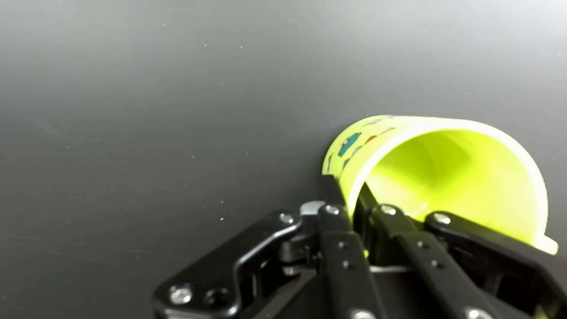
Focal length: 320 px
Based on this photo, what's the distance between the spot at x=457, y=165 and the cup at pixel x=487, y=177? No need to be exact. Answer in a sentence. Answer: They're about 2cm apart.
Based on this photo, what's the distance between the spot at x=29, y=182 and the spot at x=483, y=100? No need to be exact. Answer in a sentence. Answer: They're about 33cm apart.
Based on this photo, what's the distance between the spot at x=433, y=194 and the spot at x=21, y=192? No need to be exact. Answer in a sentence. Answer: They're about 30cm apart.
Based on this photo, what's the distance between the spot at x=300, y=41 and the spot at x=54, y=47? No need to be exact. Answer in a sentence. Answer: They're about 17cm apart.
